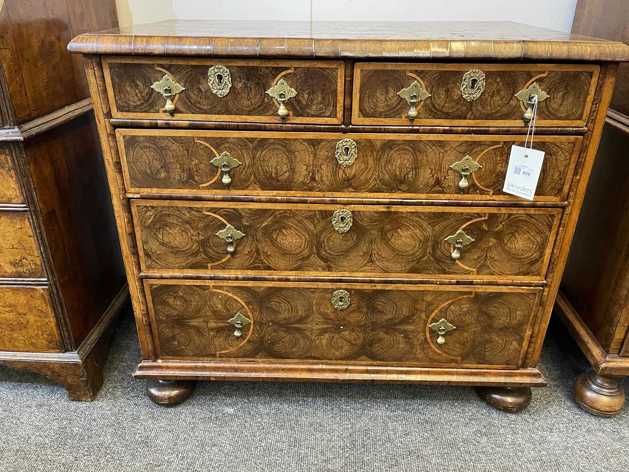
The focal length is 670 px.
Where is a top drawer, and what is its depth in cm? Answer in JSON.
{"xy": [472, 94], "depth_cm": 117.1}
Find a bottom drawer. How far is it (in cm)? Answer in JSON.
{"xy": [342, 323], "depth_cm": 138.9}
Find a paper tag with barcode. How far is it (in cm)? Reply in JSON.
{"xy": [523, 172], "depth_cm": 120.9}
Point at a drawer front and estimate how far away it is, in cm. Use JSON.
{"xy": [336, 164], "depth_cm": 123.1}
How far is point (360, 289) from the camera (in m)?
1.350
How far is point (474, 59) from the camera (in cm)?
114.5
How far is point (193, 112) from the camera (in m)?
1.200
